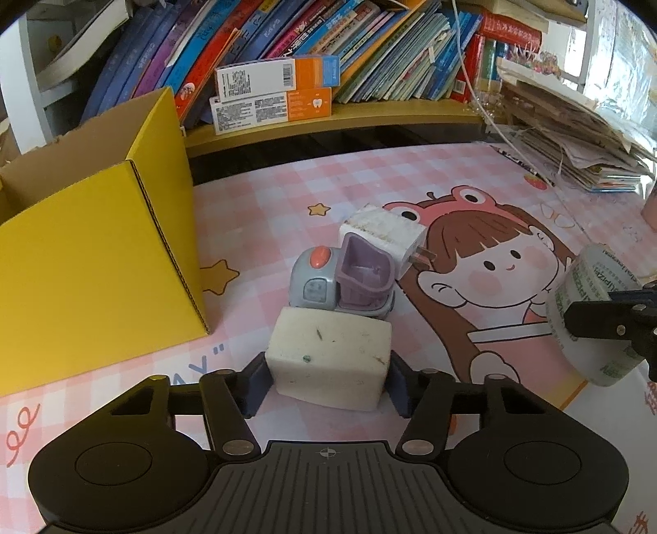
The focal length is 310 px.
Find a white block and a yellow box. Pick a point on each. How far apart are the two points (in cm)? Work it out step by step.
White block: pixel (327, 358), depth ~ 12.2 cm
Yellow box: pixel (101, 273), depth ~ 11.5 cm
Gap across the image ~ 11.2 cm
Depth gap = 12.2 - 11.5 = 0.7 cm
Total distance = sqrt(gap across the image**2 + depth gap**2) = sqrt(11.2**2 + 0.7**2) = 11.2 cm
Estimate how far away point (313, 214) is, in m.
0.263
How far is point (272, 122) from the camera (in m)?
0.324
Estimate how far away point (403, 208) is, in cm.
27.2
